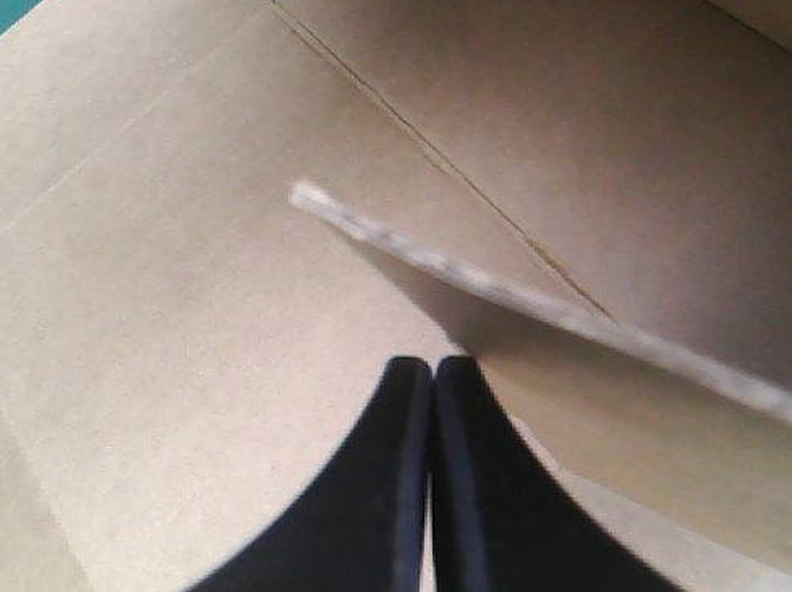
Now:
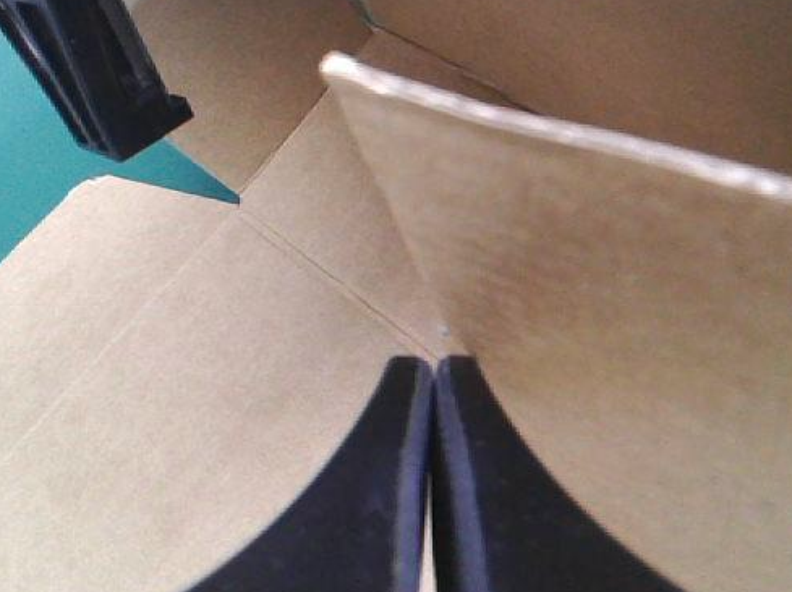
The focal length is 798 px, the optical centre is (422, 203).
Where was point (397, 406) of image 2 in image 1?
on the gripper
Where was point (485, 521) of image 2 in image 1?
on the gripper
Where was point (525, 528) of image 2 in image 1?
on the gripper
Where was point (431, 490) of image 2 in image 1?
on the gripper
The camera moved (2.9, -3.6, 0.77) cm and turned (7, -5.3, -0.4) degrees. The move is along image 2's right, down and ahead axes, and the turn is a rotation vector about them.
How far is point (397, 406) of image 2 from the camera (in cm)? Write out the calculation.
Same point in image 1: it moves with the camera, so can't triangulate
Depth ≈ 10.0 cm
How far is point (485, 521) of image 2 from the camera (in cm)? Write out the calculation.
Same point in image 1: it moves with the camera, so can't triangulate
Depth ≈ 7.6 cm
